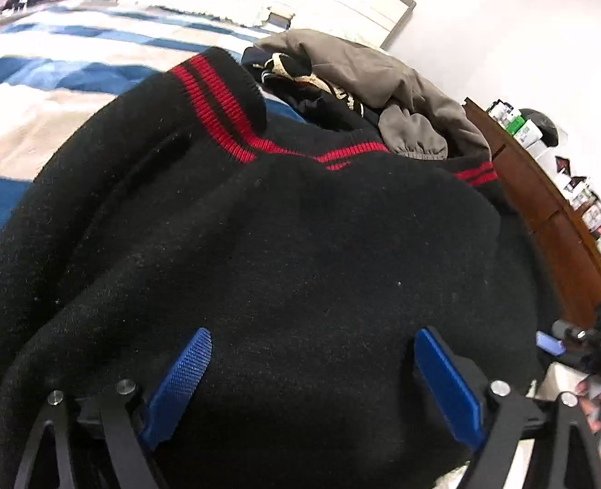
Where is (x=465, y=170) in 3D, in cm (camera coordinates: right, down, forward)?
(21.7, -10.0, 31.4)

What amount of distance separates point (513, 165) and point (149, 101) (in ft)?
4.078

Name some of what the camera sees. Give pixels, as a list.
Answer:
- brown dresser (557, 233)
- bed (40, 115)
- black sweater (294, 256)

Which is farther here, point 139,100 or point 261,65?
point 261,65

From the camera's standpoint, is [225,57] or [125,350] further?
[225,57]

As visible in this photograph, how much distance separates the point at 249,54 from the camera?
46.6 centimetres

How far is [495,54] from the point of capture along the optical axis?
4.081 ft

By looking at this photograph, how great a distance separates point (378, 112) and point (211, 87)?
34.9 cm

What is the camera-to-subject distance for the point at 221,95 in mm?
166

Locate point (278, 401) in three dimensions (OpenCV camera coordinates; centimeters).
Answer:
(-0.9, 5.9, 9.2)

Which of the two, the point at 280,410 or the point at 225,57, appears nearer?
the point at 280,410

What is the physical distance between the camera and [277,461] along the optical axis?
3.42 inches

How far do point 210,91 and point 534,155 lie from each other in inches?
50.50

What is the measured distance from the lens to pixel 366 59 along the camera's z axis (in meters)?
0.386

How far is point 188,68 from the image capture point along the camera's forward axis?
15.0cm

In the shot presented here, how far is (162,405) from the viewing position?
62 mm

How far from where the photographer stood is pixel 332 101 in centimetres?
39.1

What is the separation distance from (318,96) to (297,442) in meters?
0.436
